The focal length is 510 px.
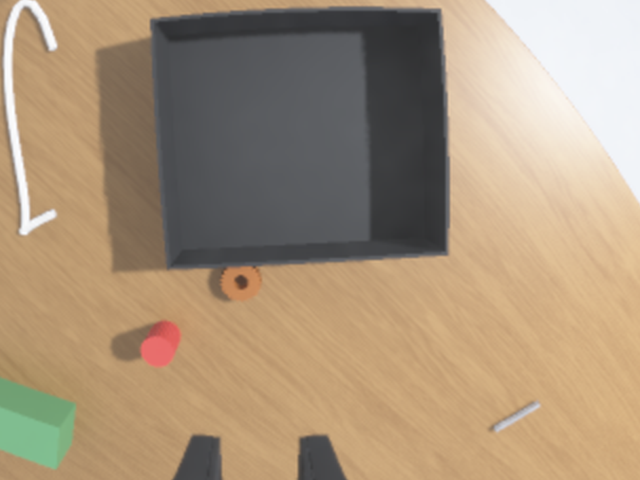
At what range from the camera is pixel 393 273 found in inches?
14.48

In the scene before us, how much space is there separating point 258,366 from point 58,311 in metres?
0.160

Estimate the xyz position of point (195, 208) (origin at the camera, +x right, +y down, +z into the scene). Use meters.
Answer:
(-0.085, -0.022, 0.341)

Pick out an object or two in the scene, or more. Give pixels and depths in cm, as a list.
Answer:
- gear [241,290]: 34.7 cm
- tray [300,136]: 33.8 cm
- cap [161,343]: 32.9 cm
- block [13,417]: 32.2 cm

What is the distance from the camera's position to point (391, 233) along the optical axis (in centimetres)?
35.8

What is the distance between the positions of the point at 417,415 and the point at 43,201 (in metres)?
0.335

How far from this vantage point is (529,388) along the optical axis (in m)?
0.402

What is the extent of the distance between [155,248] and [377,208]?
0.521ft

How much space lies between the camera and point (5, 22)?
0.984 feet

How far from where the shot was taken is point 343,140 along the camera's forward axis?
0.342m

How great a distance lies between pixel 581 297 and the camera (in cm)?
39.0

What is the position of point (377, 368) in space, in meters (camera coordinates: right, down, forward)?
(0.045, 0.099, 0.382)

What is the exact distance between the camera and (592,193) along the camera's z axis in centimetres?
37.2

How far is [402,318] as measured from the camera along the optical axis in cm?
37.6
